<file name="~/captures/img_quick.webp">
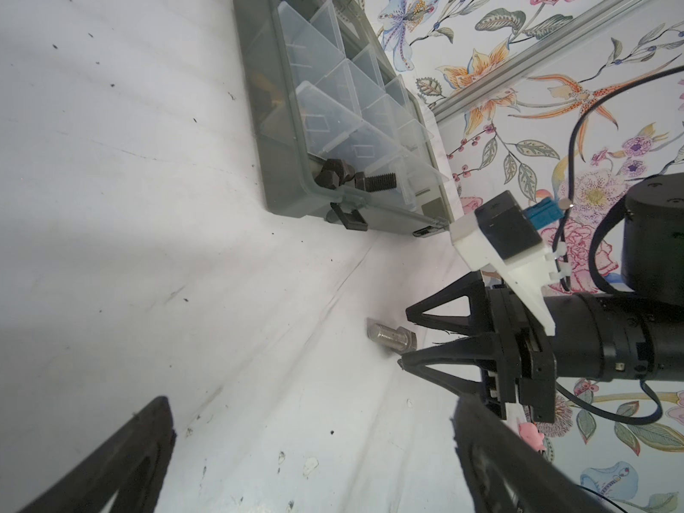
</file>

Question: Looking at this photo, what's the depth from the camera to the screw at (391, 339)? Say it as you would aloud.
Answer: Twenty-seven centimetres.

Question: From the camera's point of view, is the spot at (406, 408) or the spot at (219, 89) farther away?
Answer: The spot at (406, 408).

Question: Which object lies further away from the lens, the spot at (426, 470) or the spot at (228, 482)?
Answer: The spot at (426, 470).

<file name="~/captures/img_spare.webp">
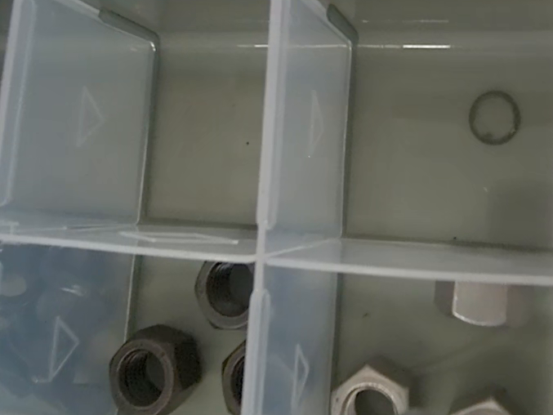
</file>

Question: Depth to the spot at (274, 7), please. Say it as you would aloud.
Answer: Twelve centimetres.

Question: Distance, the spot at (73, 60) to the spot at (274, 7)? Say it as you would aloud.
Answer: Seven centimetres.

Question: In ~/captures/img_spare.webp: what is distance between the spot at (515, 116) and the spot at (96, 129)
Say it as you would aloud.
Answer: Thirteen centimetres.

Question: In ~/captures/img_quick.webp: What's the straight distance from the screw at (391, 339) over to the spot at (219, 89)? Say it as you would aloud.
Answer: Twenty-four centimetres.

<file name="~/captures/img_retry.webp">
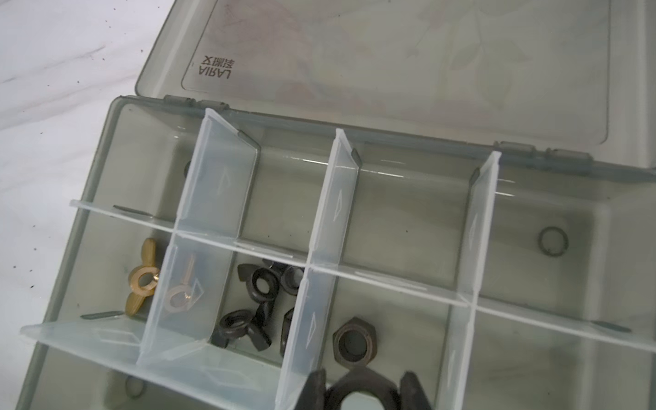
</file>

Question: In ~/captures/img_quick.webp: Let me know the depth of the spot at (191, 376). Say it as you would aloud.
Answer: Fourteen centimetres.

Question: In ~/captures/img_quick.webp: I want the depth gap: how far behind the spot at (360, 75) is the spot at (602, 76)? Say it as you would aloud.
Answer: Thirty-six centimetres.

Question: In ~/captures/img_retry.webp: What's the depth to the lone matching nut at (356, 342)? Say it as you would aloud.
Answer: Eighteen centimetres.

